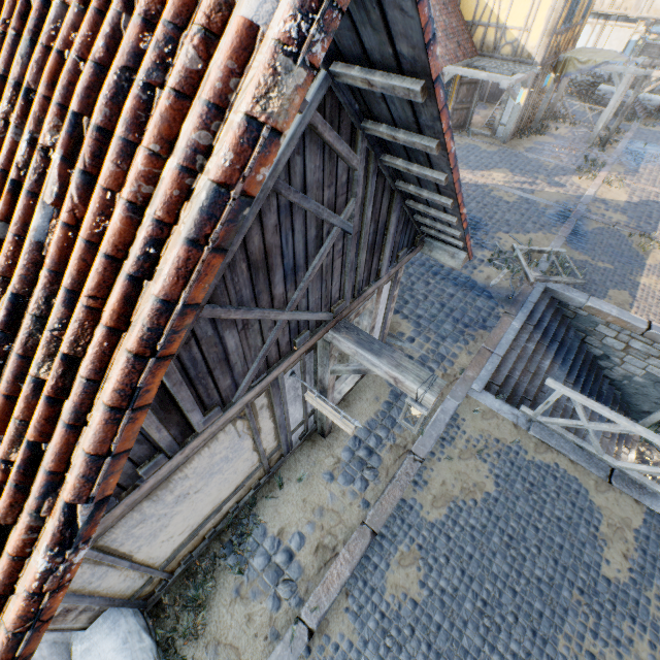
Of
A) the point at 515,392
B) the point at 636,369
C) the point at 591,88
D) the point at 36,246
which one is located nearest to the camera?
the point at 36,246

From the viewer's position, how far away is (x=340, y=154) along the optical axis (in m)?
2.34

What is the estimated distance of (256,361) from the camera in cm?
290

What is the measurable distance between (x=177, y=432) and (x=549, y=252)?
11.0 metres

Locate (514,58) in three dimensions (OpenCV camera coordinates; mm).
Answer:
(7836, -11567, 14047)

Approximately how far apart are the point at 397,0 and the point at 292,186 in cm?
108

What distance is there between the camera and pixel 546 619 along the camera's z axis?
14.5ft

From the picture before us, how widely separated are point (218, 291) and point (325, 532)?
4421mm

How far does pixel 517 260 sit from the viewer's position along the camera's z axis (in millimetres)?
9695

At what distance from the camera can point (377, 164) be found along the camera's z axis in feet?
9.11

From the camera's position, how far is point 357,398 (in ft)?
21.4

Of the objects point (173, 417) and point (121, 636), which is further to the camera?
point (121, 636)

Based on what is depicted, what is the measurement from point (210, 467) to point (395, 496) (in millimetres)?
3048

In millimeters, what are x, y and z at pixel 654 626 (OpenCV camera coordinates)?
(4323, 3952, 4398)

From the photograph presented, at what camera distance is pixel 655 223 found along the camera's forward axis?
1136 cm

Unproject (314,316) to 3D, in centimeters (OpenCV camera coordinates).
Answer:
(-16, -14, 327)

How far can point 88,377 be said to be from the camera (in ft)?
4.11

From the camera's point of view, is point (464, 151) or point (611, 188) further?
point (464, 151)

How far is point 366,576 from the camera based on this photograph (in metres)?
4.65

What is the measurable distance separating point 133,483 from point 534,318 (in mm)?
9025

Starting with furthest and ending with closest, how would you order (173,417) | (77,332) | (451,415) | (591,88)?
(591,88)
(451,415)
(173,417)
(77,332)

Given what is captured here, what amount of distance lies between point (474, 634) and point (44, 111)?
258 inches

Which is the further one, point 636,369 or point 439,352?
point 636,369
